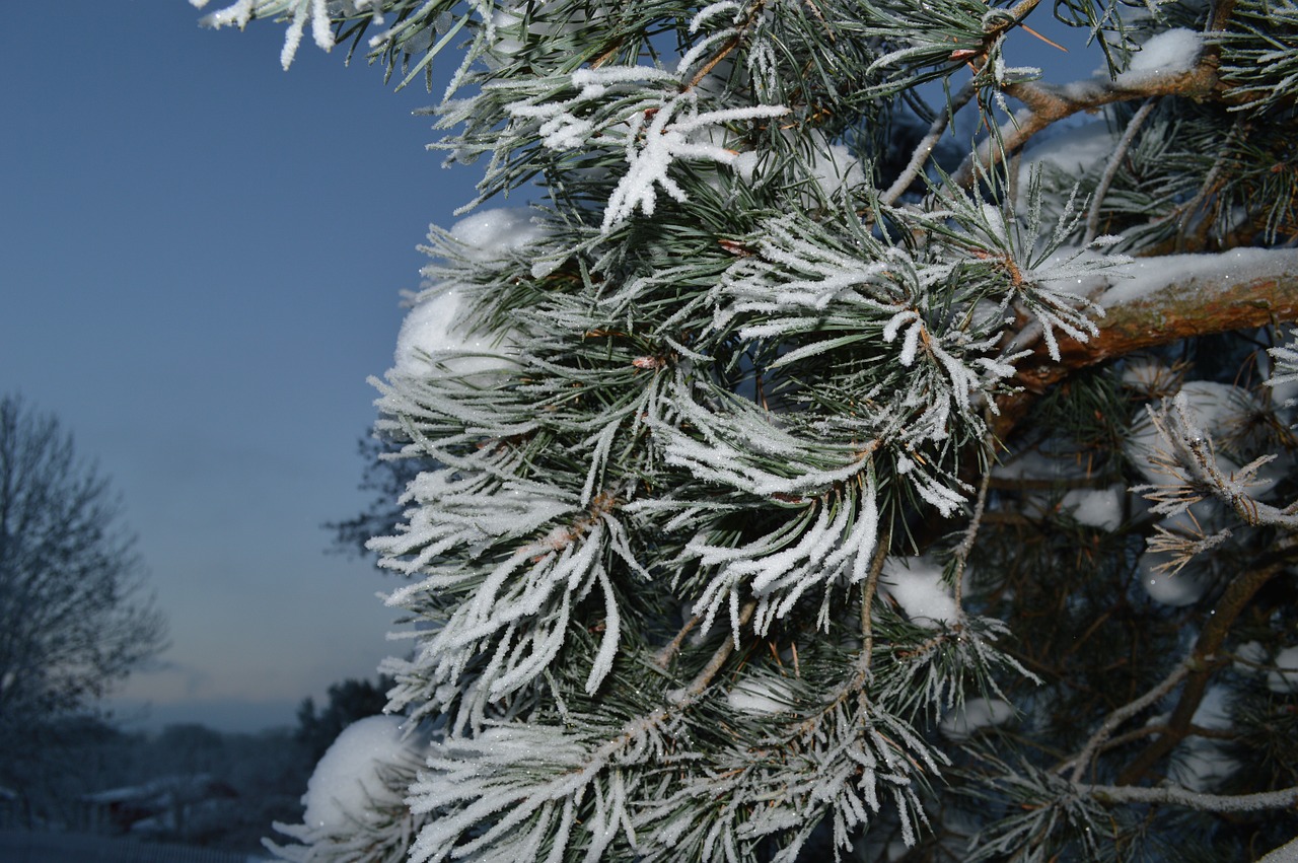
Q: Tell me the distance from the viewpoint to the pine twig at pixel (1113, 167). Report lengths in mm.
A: 929 millimetres
